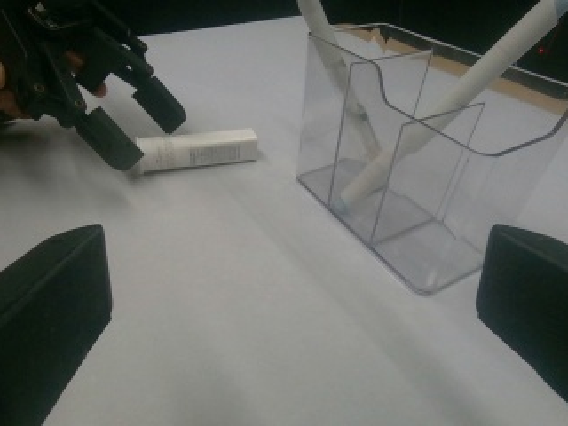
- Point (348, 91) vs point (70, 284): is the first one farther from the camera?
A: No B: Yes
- B
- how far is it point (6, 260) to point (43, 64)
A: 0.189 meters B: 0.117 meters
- B
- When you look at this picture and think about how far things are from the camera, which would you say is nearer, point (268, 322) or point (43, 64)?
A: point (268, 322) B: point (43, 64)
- A
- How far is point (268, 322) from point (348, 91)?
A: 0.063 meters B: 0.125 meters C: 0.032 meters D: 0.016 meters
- B
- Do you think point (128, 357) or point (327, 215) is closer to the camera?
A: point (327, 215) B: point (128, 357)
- B
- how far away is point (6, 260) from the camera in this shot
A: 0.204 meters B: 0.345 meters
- A
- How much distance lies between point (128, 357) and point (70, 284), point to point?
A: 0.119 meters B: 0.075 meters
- A
